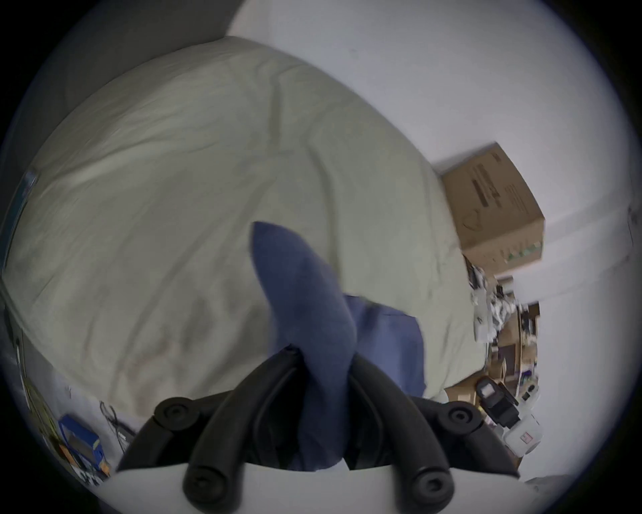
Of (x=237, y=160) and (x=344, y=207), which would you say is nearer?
(x=237, y=160)

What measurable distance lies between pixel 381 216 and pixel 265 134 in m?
0.295

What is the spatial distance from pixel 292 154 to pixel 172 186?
0.695 ft

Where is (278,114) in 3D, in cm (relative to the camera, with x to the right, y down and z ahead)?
(-9.2, -30.7, 32.6)

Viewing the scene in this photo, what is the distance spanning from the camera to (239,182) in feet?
0.781

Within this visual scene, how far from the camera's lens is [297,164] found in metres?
0.310

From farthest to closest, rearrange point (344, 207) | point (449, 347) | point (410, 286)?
point (449, 347), point (410, 286), point (344, 207)

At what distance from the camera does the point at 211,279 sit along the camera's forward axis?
0.188m

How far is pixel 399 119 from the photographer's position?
787 mm

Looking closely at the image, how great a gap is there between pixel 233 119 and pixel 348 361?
0.386m

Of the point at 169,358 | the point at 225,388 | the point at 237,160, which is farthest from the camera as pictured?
the point at 237,160

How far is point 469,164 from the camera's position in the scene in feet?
2.791

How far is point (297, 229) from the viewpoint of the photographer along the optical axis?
0.272m

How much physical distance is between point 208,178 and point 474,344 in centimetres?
110.7

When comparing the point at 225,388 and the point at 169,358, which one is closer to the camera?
the point at 169,358

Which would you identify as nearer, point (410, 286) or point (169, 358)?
point (169, 358)

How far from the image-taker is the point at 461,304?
1.999 ft

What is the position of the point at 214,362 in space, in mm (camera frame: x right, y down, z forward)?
(-113, 112, 162)

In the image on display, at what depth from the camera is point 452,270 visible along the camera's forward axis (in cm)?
61.8

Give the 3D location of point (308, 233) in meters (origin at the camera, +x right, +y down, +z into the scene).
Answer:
(-0.019, -0.036, 0.281)

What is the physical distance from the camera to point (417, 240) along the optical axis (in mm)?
487

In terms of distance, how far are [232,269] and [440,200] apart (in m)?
0.970

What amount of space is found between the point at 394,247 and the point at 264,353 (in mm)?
336
